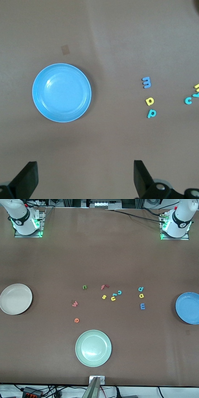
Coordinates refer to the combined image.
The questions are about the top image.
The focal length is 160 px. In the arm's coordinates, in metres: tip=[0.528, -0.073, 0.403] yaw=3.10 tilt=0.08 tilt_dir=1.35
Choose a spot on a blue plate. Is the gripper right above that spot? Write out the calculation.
Blue plate: at (62, 92)
Spot straight below the gripper: (95, 100)
Error right in the picture: about -0.114 m
Error up in the picture: about 0.030 m
Picture right, in the arm's axes = (cos(yaw), sin(yaw)) = (cos(3.10), sin(3.10)) = (-0.999, 0.042)
Picture up, in the arm's axes = (-sin(yaw), cos(yaw)) = (-0.042, -0.999)
Move = error right * picture right + error up * picture up = -0.114 * (-0.999, 0.042) + 0.030 * (-0.042, -0.999) = (0.113, -0.035) m
New position = tip + move = (0.528, -0.073) + (0.113, -0.035) = (0.641, -0.108) m
Distance to move = sqrt(0.113^2 + (-0.035)^2) = 0.118 m
Lined up (within 0.02 m)? 0.118 >= 0.02, so no
